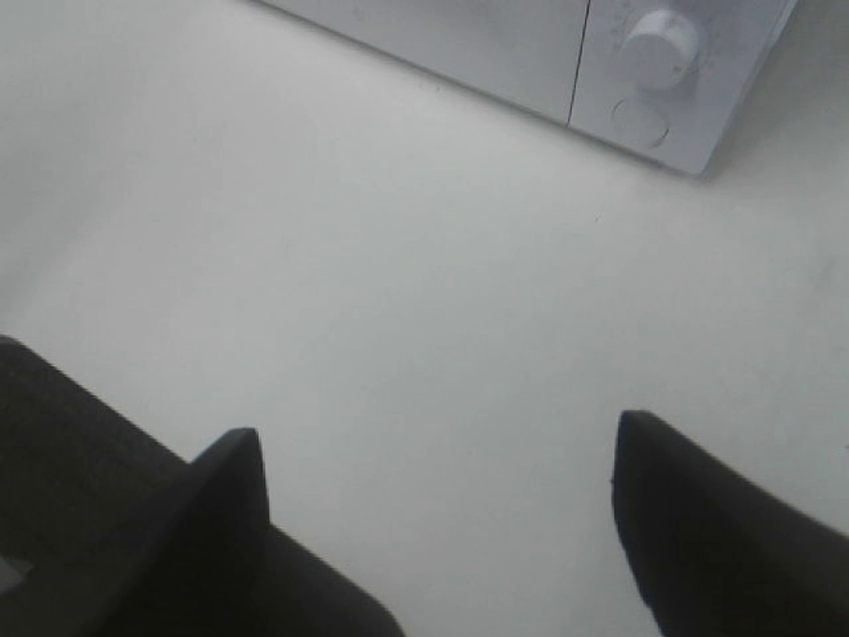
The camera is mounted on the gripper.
Operator: what's the x/y/z offset of the large knob from the fingertips in mm? camera axes: x forward, y right, z up
Robot: (227, 121, 156)
Operator: Determine where the round button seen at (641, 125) lies with respect to the gripper's fingertips, reporting x, y, z in mm with camera axes x forward, y right, z up.
Robot: (285, 131, 134)
